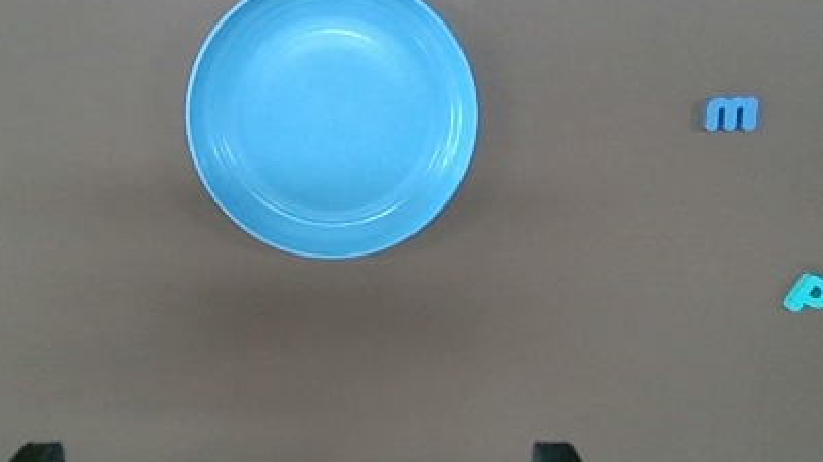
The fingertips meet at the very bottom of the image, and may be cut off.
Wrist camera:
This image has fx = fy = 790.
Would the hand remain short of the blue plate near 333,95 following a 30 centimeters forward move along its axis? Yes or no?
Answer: Yes
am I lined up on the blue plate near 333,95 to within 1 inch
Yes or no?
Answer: No
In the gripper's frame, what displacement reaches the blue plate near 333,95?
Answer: Left: 0.3 centimeters, then up: 7.3 centimeters, then forward: 39.2 centimeters
